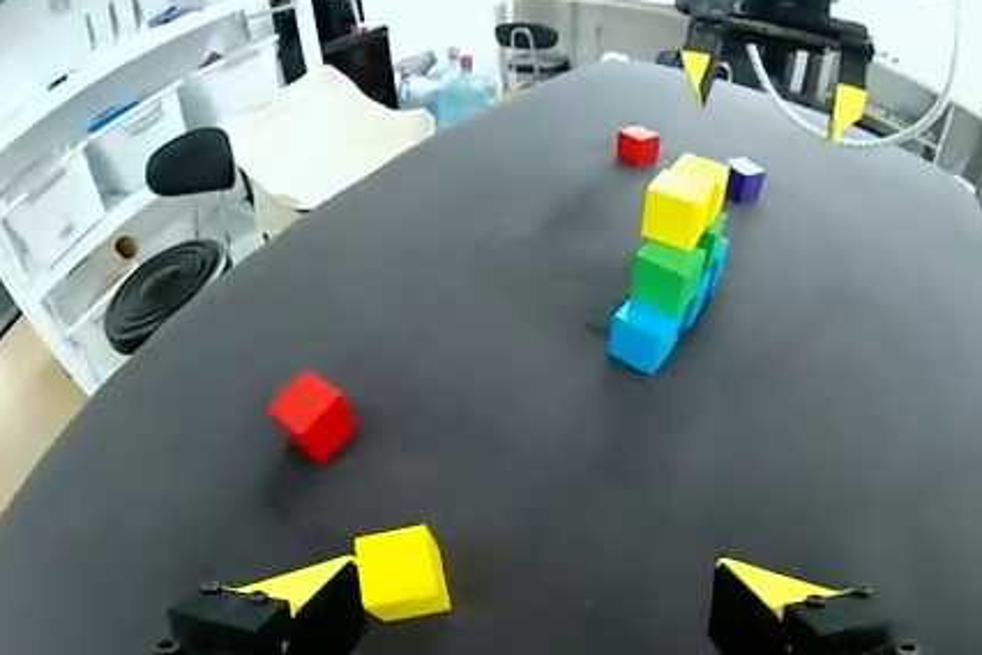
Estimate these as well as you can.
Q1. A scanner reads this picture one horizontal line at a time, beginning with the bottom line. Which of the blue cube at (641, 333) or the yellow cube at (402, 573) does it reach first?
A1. the yellow cube

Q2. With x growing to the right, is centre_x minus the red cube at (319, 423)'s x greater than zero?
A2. yes

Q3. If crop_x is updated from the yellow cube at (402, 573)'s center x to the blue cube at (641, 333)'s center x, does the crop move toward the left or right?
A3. right

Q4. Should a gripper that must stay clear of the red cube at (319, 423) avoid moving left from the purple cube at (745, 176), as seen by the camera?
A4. yes

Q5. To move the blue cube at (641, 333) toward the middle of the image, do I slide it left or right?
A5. left

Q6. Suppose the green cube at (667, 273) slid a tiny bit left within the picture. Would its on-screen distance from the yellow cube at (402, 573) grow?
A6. no

